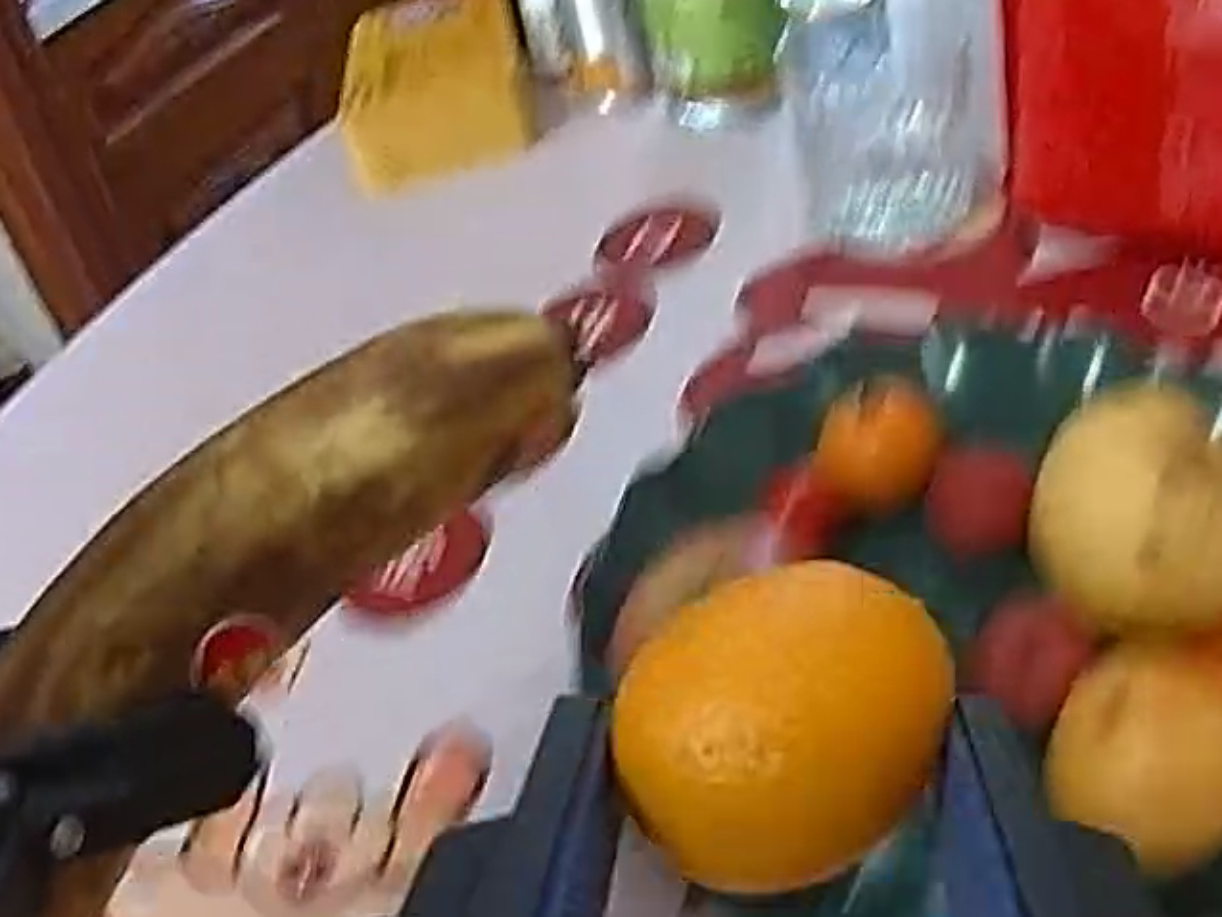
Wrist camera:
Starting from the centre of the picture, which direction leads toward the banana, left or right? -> Left
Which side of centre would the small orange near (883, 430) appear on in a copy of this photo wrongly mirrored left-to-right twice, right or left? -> Right
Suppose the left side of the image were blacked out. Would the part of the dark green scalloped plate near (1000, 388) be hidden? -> No
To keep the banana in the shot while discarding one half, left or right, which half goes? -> Right
